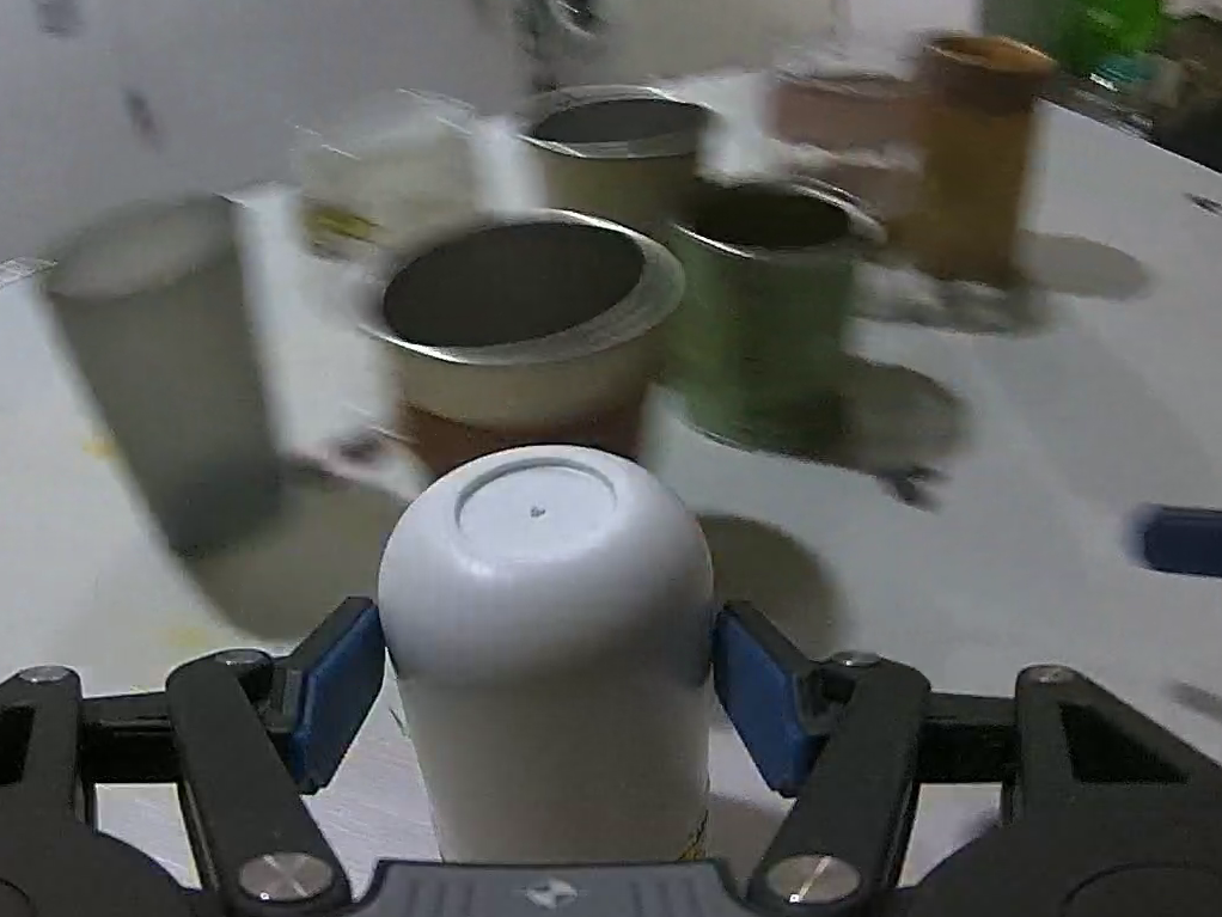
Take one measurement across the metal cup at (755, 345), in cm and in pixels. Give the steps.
Real size ≈ 10.6 cm
Opposite edges: (740, 444), (780, 182)
Apparent size = √((780 − 740)² + (444 − 182)²) = 265 px
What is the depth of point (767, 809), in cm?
21.3
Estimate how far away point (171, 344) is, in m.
0.26
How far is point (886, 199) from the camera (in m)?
0.38
